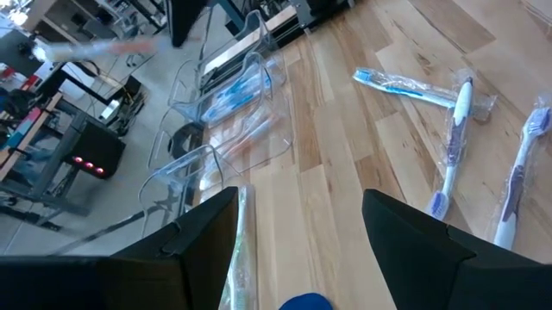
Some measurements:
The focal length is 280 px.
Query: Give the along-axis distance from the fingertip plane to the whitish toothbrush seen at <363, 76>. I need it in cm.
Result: Looks like 37.9 cm.
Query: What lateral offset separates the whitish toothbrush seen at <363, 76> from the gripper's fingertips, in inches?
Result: Something like 5.1 in right.
